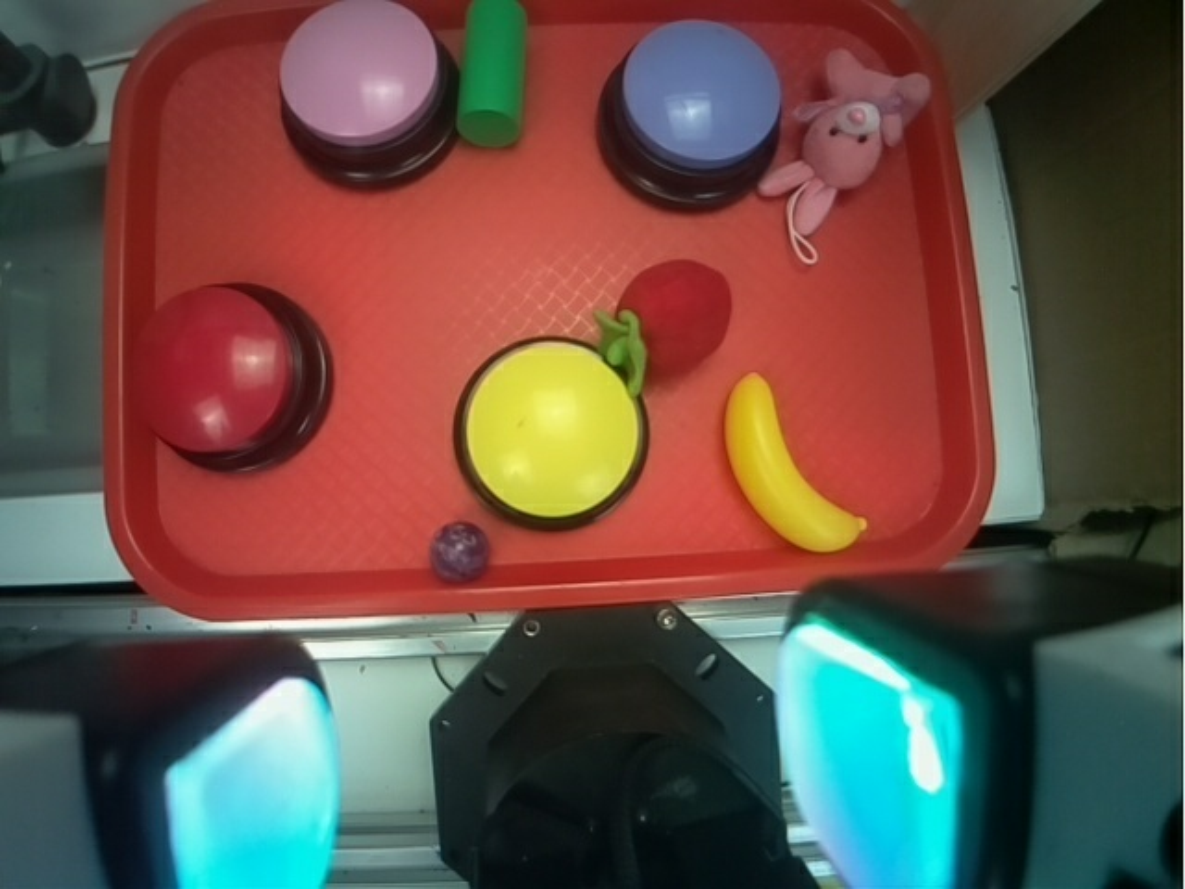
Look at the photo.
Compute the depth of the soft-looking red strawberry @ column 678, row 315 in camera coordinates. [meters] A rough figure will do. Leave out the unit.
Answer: 0.25
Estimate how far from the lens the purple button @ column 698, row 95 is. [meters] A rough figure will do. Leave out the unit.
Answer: 0.26
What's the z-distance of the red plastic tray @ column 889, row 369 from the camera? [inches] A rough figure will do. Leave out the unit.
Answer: 12
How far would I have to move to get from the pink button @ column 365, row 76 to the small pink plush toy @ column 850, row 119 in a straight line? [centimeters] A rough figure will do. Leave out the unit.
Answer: 21
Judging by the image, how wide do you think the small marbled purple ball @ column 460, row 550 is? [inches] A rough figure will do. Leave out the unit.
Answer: 1
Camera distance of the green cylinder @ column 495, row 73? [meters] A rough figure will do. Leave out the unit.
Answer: 0.27
